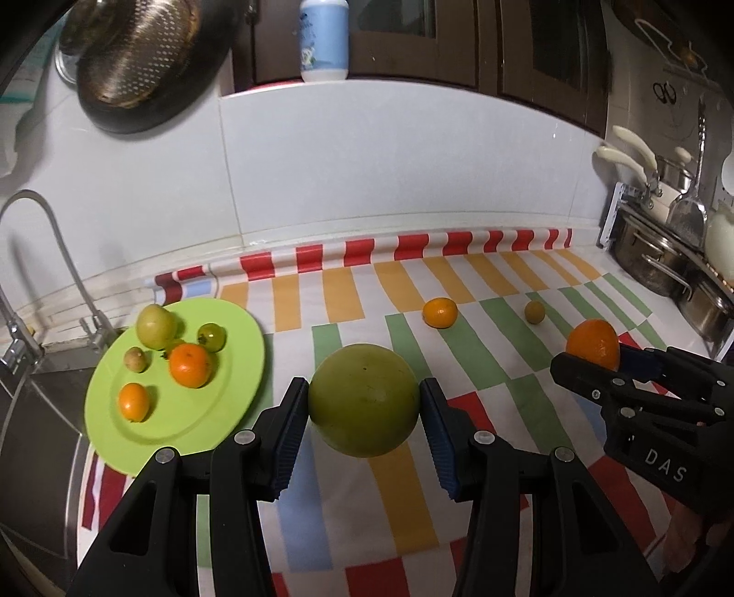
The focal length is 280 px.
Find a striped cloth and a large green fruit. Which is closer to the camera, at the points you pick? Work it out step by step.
Striped cloth: at (353, 527), depth ≈ 14.2 cm
Large green fruit: at (363, 392), depth ≈ 9.8 cm
Compare the depths: 9.8 < 14.2
Closer to the camera: large green fruit
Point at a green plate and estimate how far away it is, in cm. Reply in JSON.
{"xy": [187, 419], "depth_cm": 19.3}
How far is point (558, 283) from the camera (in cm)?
35.1
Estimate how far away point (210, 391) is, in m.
0.218
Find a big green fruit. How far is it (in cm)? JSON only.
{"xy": [156, 324], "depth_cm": 23.5}
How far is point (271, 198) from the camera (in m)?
0.319
